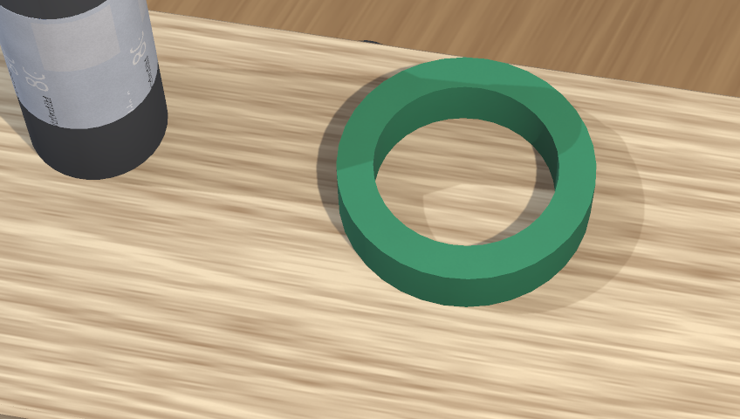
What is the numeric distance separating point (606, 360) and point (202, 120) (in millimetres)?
202

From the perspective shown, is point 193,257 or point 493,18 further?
point 493,18

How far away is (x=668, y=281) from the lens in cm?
76.6

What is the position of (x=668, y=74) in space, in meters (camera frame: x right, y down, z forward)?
(0.178, -0.081, 1.124)

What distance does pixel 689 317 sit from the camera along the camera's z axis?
75.7 centimetres

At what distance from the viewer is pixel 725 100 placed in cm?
80.9

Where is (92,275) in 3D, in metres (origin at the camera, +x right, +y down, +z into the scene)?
(-0.114, 0.027, 0.771)

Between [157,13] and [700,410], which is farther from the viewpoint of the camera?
[157,13]

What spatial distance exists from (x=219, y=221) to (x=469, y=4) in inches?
16.17

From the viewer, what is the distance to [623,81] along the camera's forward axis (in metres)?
0.815

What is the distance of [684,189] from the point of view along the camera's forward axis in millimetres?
787

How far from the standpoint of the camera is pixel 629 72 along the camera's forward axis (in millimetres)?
1126

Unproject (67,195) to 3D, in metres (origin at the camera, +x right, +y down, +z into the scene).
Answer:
(-0.127, -0.006, 0.790)

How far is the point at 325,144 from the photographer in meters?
0.801

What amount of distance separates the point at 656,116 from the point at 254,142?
17.3cm

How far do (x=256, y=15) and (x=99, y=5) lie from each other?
457mm

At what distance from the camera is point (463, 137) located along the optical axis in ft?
2.631

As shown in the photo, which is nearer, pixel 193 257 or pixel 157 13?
pixel 193 257

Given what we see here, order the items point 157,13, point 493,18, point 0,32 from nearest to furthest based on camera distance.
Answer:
1. point 0,32
2. point 157,13
3. point 493,18

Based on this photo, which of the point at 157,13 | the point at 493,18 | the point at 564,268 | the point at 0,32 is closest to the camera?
the point at 0,32

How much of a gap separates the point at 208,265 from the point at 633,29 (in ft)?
1.486

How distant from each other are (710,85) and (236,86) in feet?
1.314

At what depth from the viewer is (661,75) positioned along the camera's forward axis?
1124mm
